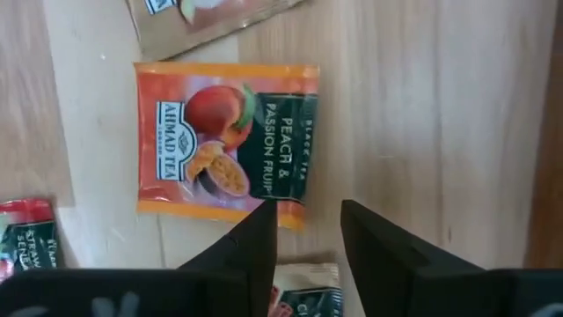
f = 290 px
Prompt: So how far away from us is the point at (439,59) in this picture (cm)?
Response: 11 centimeters

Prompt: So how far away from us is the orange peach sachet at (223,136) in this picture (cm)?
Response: 12 centimeters

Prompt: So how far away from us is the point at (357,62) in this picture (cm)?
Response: 11 centimeters

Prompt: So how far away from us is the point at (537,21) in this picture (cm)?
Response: 10 centimeters

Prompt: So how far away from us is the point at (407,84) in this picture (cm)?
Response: 11 centimeters

